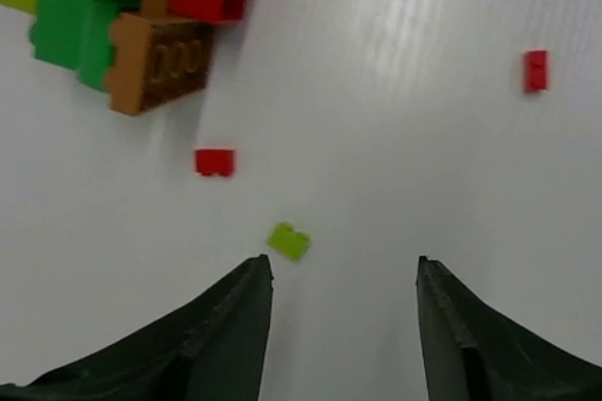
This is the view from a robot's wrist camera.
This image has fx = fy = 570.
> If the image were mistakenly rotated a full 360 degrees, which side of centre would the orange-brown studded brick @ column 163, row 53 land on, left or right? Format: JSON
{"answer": "left"}
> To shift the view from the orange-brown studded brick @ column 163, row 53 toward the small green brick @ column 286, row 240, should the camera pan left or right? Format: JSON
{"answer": "right"}
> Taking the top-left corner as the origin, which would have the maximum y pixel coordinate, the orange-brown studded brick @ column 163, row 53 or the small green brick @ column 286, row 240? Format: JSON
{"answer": "the small green brick"}
